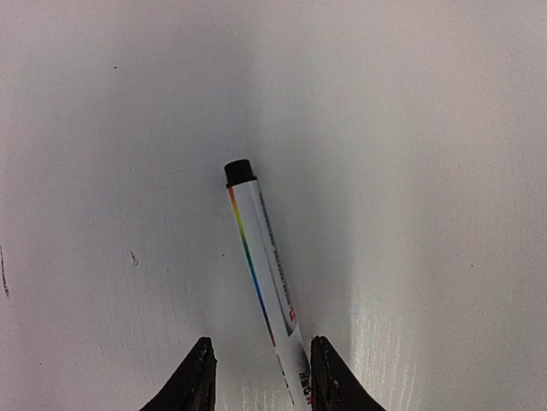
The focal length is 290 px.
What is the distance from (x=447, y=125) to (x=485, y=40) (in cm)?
6.3

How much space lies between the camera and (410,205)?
10.1cm

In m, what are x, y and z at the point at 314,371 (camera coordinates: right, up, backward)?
(0.015, -0.054, -0.080)

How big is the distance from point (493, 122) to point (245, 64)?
0.113 meters

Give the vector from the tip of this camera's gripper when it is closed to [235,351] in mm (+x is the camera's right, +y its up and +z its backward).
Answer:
(-12, -5, -6)

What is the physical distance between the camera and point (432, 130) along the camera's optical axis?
102mm

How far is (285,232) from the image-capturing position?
0.101 m

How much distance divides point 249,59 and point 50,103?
0.095 metres

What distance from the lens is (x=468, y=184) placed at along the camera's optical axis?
0.101 meters

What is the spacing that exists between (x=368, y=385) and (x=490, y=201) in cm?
9.3

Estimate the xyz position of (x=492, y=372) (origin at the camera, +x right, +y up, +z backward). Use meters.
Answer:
(0.113, -0.085, -0.097)

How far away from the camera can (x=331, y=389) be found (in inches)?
2.51

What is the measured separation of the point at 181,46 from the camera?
105mm

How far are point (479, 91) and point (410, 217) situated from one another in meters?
0.071

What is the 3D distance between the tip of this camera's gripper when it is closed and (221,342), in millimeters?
18

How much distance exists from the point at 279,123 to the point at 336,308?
0.071 metres

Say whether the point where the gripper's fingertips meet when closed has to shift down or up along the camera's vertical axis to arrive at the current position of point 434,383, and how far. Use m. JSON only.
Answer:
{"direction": "down", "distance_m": 0.030}

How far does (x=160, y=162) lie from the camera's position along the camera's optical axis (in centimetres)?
10.3

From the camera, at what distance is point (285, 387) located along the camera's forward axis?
98 mm

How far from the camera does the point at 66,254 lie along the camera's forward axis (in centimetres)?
10.2

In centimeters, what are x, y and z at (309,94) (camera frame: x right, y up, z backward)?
(1.6, 4.0, -10.3)

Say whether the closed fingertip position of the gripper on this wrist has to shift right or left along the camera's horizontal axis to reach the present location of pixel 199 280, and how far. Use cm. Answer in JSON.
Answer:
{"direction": "left", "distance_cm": 2.4}
